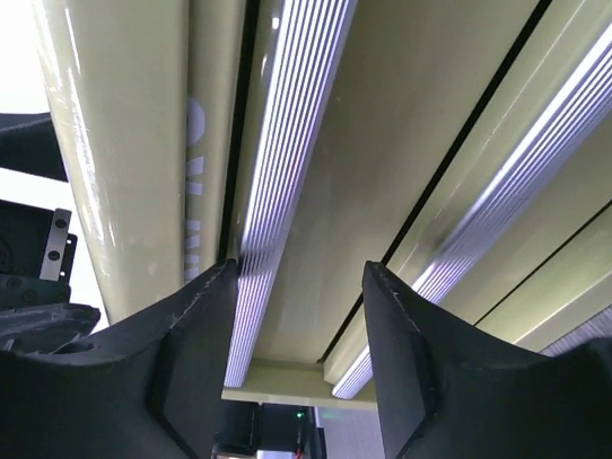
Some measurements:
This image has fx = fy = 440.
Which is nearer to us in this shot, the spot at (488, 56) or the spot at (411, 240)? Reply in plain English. Pretty sure it's the spot at (488, 56).
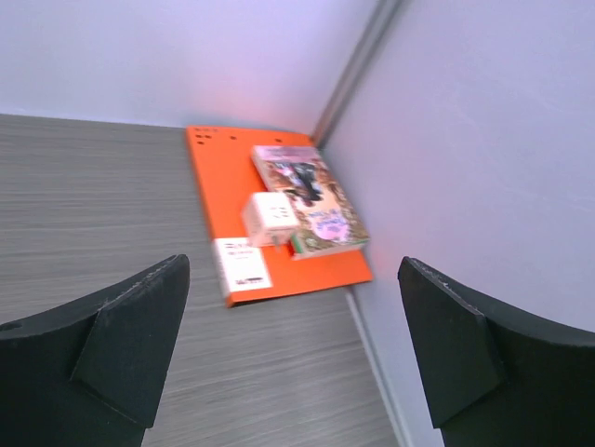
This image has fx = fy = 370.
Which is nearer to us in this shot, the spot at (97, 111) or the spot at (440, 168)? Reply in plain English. Pretty sure it's the spot at (440, 168).
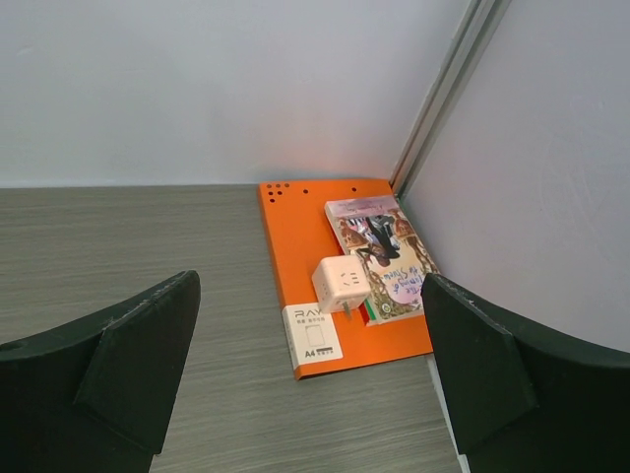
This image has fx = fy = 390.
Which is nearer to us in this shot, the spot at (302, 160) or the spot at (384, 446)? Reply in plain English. Pretty sure it's the spot at (384, 446).
